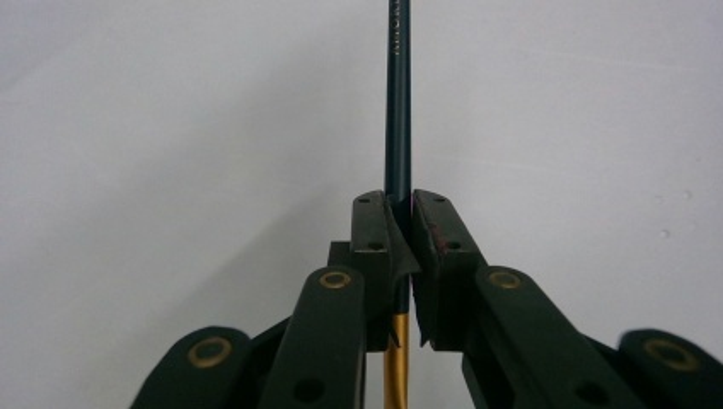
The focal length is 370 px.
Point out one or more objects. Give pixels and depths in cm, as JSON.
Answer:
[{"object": "dark pencil", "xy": [396, 103], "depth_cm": 9.7}]

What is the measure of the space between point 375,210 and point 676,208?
158 millimetres

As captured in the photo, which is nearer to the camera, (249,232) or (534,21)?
(249,232)

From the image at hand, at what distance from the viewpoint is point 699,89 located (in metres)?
0.181

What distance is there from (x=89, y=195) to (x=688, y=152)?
0.263 metres

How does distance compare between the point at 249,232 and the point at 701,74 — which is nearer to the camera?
the point at 249,232

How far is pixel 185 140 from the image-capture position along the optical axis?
0.150 meters

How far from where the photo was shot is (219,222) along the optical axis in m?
0.146

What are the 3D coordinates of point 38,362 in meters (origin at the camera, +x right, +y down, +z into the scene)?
(-0.114, 0.056, 0.130)

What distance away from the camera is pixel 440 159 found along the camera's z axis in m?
0.160

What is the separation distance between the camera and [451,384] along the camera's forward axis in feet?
0.468

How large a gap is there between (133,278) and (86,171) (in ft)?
0.154

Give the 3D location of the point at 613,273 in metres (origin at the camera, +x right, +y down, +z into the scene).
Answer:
(0.109, 0.030, 0.159)

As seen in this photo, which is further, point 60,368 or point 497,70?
point 497,70

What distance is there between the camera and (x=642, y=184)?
0.552 ft

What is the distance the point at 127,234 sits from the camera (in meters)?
0.141

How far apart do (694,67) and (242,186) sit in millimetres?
224

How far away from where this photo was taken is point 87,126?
147mm
